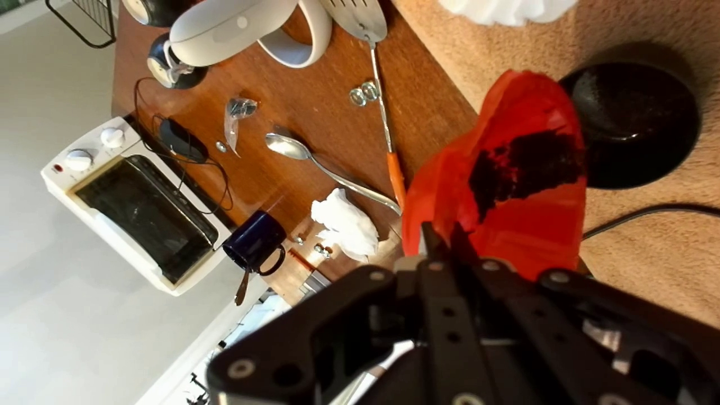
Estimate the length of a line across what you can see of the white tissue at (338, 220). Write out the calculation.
Real size ~ 10.7 cm
Endpoints: (321, 201), (368, 255)
Size in the image = sqrt((368 - 321)**2 + (255 - 201)**2) = 72 px
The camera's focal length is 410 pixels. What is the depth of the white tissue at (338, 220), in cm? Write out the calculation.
Distance = focal length * real size / size in the image = 410 * 10.7 / 72 = 60.9 cm
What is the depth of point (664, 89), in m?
0.237
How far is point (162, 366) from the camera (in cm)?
173.3
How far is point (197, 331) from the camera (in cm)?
183.3
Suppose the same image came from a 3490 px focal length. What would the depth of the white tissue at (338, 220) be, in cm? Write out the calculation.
Distance = focal length * real size / size in the image = 3490 * 10.7 / 72 = 518.7 cm
